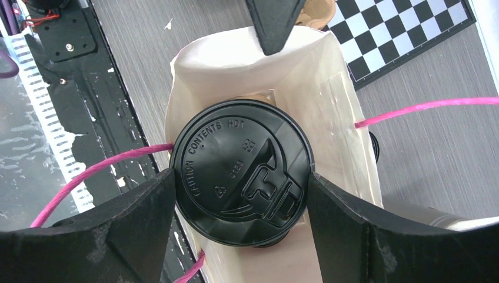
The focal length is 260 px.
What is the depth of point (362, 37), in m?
0.461
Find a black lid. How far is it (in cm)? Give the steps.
Location: (241, 162)
Edge pixels: (224, 243), (256, 100)
Size in pixels = sqrt((256 - 224)**2 + (243 - 100)**2) = 147 px
Actual size ~ 8.2 cm
Depth = focal length * actual size / size in pixels = 260 * 8.2 / 147 = 14.5 cm
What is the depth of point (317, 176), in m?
0.131
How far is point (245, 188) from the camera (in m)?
0.143
